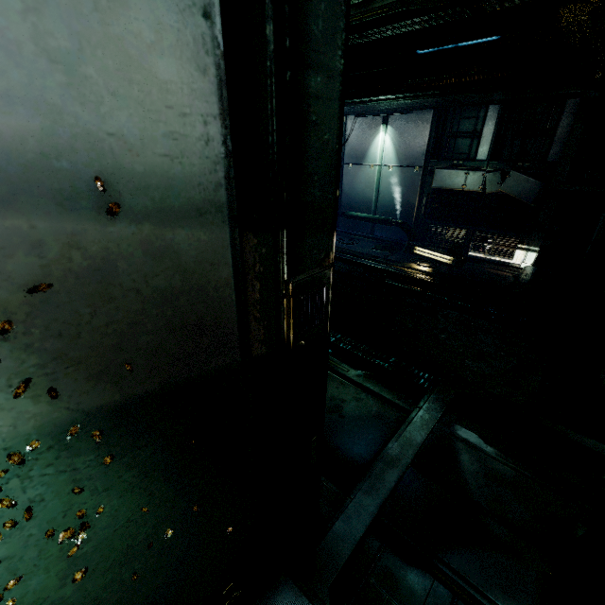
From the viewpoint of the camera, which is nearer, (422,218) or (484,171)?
(484,171)

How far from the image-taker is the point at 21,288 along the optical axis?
1.84 feet

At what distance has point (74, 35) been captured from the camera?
1.67 ft

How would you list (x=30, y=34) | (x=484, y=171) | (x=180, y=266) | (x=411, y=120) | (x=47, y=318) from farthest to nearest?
(x=411, y=120)
(x=484, y=171)
(x=180, y=266)
(x=47, y=318)
(x=30, y=34)

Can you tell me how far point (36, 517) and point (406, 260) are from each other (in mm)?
10111

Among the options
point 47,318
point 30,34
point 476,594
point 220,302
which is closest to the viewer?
point 30,34

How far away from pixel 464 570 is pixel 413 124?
11614 mm

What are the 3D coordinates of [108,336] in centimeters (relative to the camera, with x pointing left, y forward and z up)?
(45, 70, -8)

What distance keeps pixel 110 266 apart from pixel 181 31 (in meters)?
0.51

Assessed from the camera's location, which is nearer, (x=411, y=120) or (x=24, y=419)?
(x=24, y=419)

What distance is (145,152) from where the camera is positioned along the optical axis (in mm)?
641

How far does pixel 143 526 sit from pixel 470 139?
1167 centimetres

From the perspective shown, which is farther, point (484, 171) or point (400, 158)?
point (400, 158)

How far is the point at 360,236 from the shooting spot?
1254 centimetres

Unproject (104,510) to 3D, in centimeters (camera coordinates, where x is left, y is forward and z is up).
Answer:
(55, 84, -58)

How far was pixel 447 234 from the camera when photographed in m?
10.7

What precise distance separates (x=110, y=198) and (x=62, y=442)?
0.57 metres

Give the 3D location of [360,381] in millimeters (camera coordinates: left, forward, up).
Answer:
(-872, 4539, -1184)

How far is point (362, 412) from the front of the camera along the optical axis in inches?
160

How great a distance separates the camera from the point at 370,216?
1191cm

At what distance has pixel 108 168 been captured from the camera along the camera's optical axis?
0.60 metres

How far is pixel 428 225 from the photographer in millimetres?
11008

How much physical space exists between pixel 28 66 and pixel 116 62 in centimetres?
14
